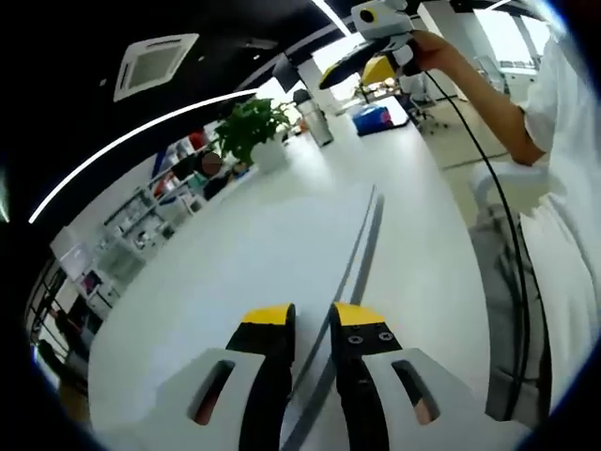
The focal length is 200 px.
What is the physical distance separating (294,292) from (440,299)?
0.124 m

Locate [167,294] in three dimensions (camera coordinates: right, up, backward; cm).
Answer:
(-30.1, -15.6, -31.9)

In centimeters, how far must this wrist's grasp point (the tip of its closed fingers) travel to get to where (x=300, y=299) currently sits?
4.3

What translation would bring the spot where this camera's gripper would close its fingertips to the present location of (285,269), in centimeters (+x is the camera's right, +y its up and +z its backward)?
(-2.4, -0.2, -8.7)

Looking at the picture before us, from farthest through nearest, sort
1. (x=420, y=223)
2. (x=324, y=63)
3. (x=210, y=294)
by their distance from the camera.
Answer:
(x=324, y=63) > (x=210, y=294) > (x=420, y=223)

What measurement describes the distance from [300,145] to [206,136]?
18.869 ft

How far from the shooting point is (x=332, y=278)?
0.536ft

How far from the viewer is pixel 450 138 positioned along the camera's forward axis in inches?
79.27

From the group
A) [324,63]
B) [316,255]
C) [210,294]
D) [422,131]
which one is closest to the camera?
[316,255]

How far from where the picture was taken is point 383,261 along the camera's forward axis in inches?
6.26

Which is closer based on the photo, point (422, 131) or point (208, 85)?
point (422, 131)

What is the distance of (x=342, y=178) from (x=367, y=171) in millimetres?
49

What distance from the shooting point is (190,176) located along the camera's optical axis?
3.592 m

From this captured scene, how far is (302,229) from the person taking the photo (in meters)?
0.263

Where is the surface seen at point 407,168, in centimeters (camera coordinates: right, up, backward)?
(14.6, 7.8, -26.8)

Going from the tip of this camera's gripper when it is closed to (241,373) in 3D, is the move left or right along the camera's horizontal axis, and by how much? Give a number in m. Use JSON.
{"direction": "left", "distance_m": 0.020}

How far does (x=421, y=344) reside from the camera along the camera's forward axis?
88 millimetres

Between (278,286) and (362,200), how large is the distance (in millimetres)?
145

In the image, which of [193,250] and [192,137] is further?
[192,137]

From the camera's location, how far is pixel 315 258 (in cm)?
19.8

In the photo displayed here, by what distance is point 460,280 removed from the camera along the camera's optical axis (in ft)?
0.343

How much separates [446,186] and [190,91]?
4851mm

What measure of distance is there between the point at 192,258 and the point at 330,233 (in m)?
0.375

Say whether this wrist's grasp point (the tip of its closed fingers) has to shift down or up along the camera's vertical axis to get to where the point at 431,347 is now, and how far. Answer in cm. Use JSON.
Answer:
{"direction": "down", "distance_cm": 2.4}

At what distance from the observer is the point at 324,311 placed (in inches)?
5.48

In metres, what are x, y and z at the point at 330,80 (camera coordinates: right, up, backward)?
(0.028, 0.195, -0.226)

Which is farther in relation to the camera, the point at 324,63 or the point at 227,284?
the point at 324,63
